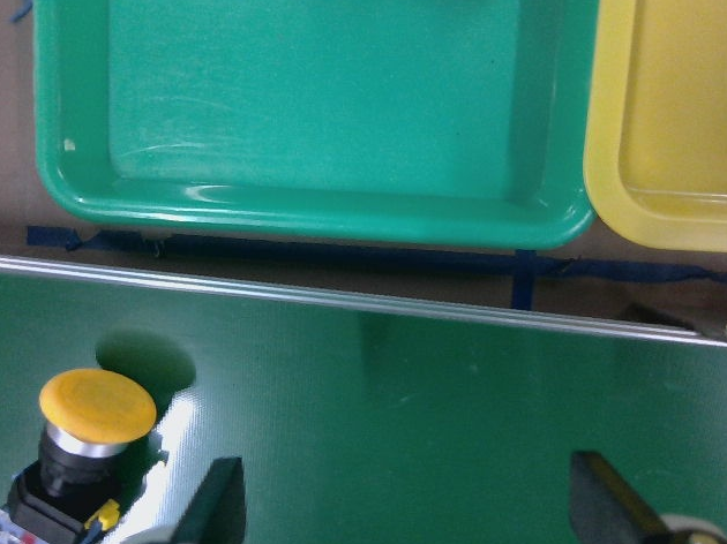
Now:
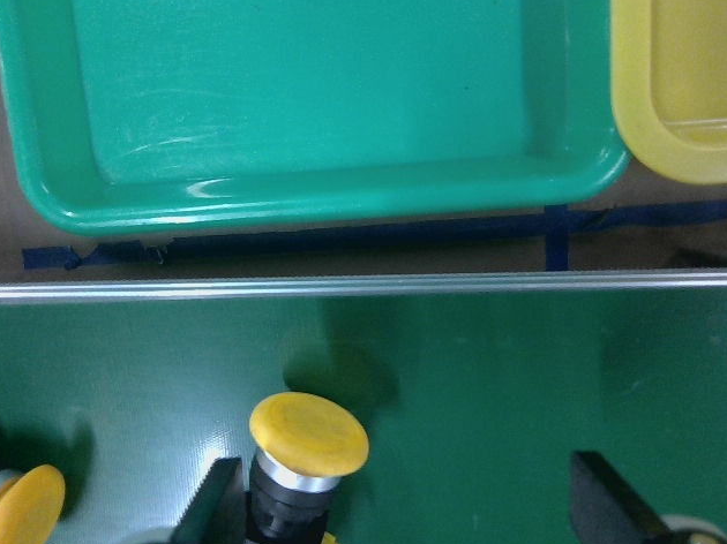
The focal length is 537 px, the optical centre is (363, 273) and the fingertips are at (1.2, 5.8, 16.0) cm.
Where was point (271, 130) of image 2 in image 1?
[275, 148]
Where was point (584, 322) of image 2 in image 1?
[549, 356]
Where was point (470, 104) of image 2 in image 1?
[459, 149]
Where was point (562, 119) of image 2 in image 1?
[540, 173]
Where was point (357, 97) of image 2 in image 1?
[358, 128]
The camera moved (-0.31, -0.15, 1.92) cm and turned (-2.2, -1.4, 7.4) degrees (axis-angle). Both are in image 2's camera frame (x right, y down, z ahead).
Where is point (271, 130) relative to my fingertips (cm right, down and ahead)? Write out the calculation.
Same point in image 1: (275, 148)
Lens distortion: small
Without the rotation = (275, 148) rotated by (2.2, 1.4, -7.4) degrees = (271, 138)
Shift in y = 138 - 130 = 8 px, too small to triangulate
Estimated depth ~ 23.7 cm
Right of the camera = (x - centre x) * depth / focal length = (271 - 363) * 23.7 / 537 = -4.1 cm
Down from the camera = (y - centre y) * depth / focal length = (130 - 273) * 23.7 / 537 = -6.3 cm
From the fingertips = (right, down, depth) - fingertips = (-4.1, -6.3, 23.7) - (1.2, 5.8, 16.0) = (-5.3, -12.1, 7.7) cm
Would the fingertips close on that exact spot? no
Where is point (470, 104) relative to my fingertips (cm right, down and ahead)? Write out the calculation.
Same point in image 1: (459, 149)
Lens distortion: small
Without the rotation = (459, 149) rotated by (2.2, 1.4, -7.4) degrees = (455, 114)
Shift in x = 455 - 470 = -15 px
Pixels from centre = 455 - 363 = 92 px
Depth = (focal length * move right - pixels from centre * move ahead) / shift = (537 * (-0.31) - 92 * 1.92) / (-15) = (-166.47 - 176.64) / (-15) = -343.11 / (-15) = 22.9 cm
Right of the camera = (x - centre x) * depth / focal length = (470 - 363) * 22.9 / 537 = 4.6 cm
Down from the camera = (y - centre y) * depth / focal length = (104 - 273) * 22.9 / 537 = -7.2 cm
From the fingertips = (right, down, depth) - fingertips = (4.6, -7.2, 22.9) - (1.2, 5.8, 16.0) = (3.4, -13.0, 6.9) cm
Would the fingertips close on that exact spot? no
